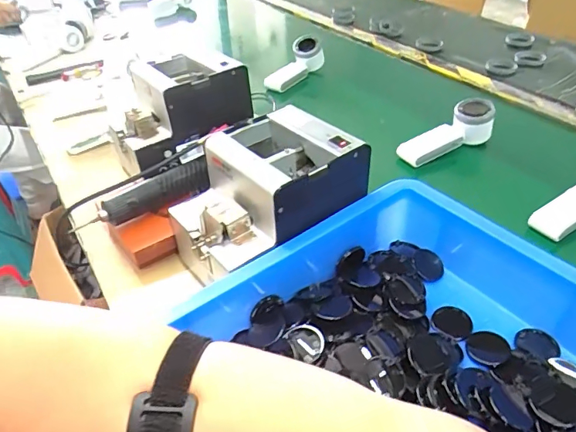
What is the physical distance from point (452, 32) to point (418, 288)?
3.032ft

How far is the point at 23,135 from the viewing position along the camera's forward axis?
1.256 m

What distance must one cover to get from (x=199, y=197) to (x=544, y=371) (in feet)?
1.226

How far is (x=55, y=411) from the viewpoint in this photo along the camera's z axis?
252 mm

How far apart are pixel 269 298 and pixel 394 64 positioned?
2.335ft

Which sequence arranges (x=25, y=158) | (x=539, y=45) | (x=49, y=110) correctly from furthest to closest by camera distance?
1. (x=25, y=158)
2. (x=539, y=45)
3. (x=49, y=110)

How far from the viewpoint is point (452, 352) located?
42.1 cm

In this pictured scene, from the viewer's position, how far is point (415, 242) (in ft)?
1.697

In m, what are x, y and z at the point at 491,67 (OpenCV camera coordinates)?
(0.412, -0.301, 0.920)

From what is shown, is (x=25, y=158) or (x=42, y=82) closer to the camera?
(x=42, y=82)

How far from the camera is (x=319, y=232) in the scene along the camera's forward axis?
1.475 ft

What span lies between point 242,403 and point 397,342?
207 millimetres

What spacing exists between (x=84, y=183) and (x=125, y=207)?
19.2 cm

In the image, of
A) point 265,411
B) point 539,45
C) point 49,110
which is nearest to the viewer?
point 265,411

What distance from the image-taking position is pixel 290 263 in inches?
17.22

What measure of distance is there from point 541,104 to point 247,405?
2.619ft

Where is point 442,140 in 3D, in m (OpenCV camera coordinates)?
(0.238, -0.116, 0.698)

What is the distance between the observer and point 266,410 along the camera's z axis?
0.818ft

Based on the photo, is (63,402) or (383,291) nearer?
(63,402)

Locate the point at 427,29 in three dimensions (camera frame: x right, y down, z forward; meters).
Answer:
(0.354, -0.474, 1.154)

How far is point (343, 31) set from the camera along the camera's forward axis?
120.7 centimetres

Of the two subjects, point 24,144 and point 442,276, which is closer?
point 442,276

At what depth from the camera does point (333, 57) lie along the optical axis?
3.120 ft
